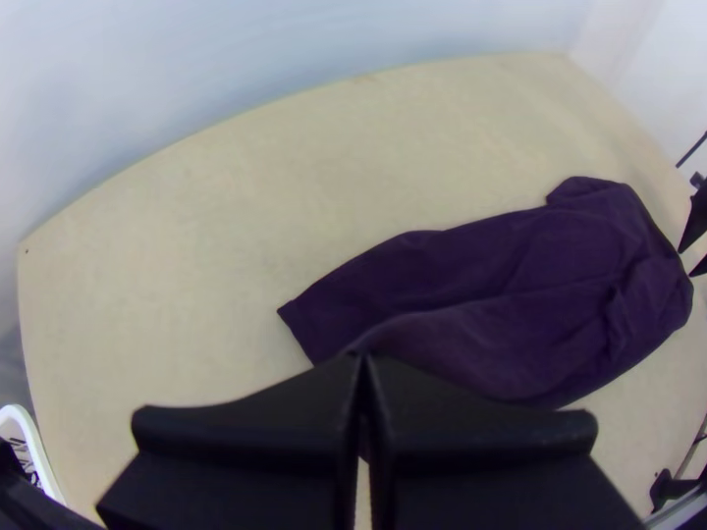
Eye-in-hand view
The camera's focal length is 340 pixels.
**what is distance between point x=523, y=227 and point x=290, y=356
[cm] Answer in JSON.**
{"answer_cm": 27.2}

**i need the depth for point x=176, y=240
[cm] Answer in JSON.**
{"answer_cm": 33.3}

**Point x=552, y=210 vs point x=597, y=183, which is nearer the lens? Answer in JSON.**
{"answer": "point x=552, y=210"}

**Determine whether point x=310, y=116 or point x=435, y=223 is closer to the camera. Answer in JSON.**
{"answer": "point x=435, y=223"}

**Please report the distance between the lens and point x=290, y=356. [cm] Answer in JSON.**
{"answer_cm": 29.0}

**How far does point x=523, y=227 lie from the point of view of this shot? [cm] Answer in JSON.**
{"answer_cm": 33.1}

